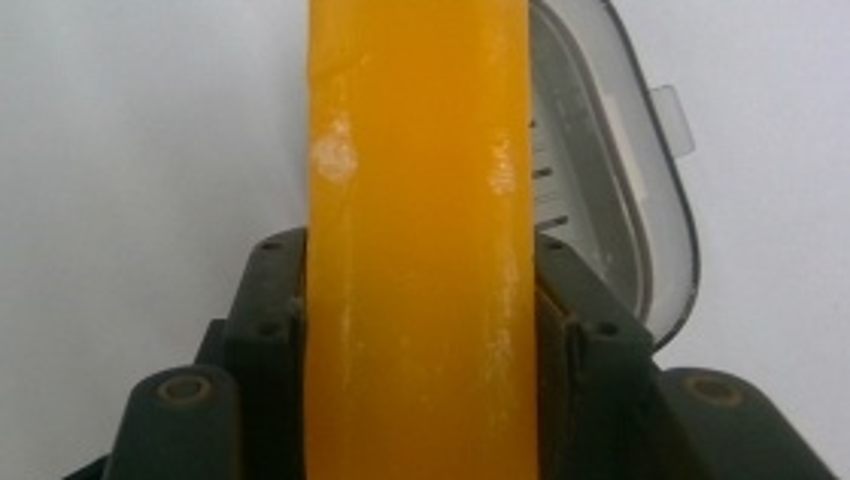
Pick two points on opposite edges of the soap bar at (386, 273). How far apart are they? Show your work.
Real span ≈ 2.9 cm
Opposite edges: (307, 275), (532, 271)
Span in pixels = √((532 - 307)² + (275 - 271)²) = 225 px
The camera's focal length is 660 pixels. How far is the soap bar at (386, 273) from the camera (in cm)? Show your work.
Depth = focal length · real span / span in pixels = 660 · 2.9 / 225 = 8.5 cm
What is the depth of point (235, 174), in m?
0.227
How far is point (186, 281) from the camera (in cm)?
22.2
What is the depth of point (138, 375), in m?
0.217
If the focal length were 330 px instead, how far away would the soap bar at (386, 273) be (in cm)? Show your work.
Depth = focal length · real span / span in pixels = 330 · 2.9 / 225 = 4.3 cm
